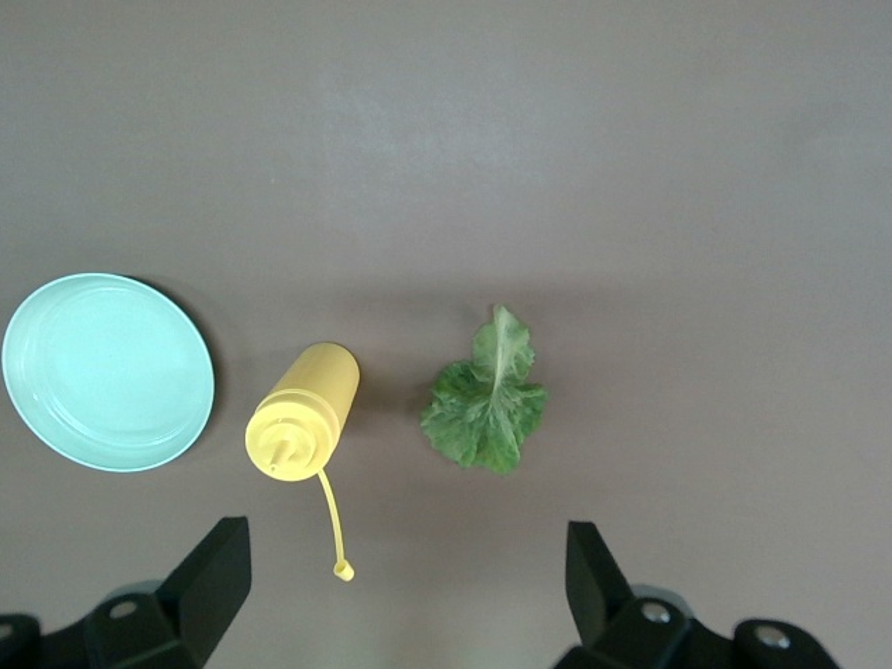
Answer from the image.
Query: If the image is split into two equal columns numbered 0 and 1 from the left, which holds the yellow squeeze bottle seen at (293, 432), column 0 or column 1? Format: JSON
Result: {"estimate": "column 0"}
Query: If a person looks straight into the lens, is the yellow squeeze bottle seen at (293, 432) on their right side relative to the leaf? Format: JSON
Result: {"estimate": "yes"}
